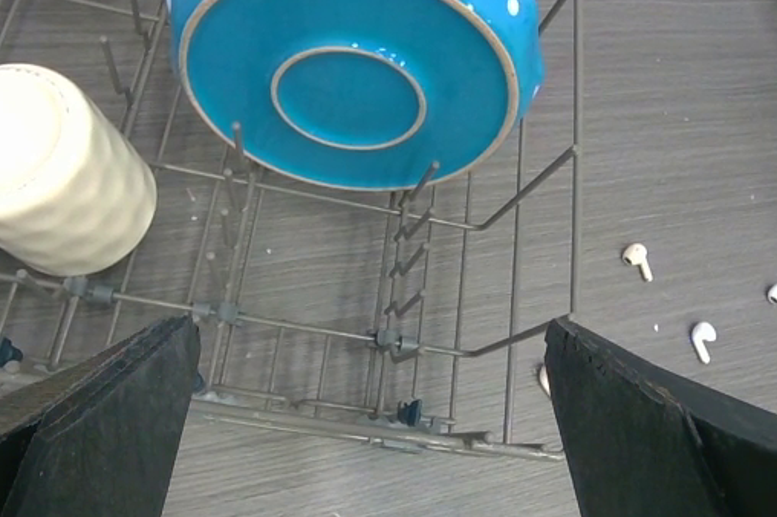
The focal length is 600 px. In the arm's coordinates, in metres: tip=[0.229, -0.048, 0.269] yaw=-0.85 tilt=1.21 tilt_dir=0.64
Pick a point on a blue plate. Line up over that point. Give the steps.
Blue plate: at (349, 26)
Spot straight below the gripper: (287, 404)
Gap right in the picture ~ 0.005 m
Gap up in the picture ~ 0.147 m
Picture right, in the arm's axes = (cos(yaw), sin(yaw)) = (cos(-0.85), sin(-0.85)) = (0.660, -0.751)
Picture up, in the arm's axes = (-sin(yaw), cos(yaw)) = (0.751, 0.660)
Move = gap right * picture right + gap up * picture up = 0.005 * (0.660, -0.751) + 0.147 * (0.751, 0.660) = (0.114, 0.093) m
Target = tip + move = (0.229, -0.048) + (0.114, 0.093) = (0.343, 0.045) m
Distance to move = sqrt(0.114**2 + 0.093**2) = 0.147 m
Lined up already (within 0.02 m)? 0.147 >= 0.02, so no
